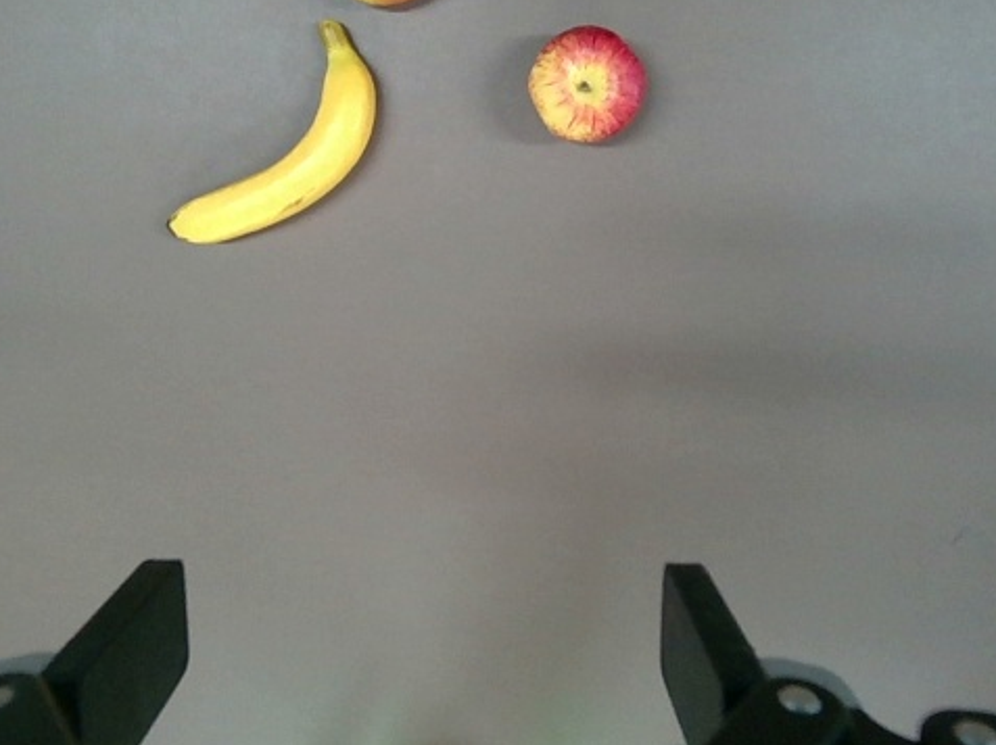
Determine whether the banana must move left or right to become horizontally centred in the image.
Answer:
right
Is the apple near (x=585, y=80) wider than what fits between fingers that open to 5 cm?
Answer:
yes
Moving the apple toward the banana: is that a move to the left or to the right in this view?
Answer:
left
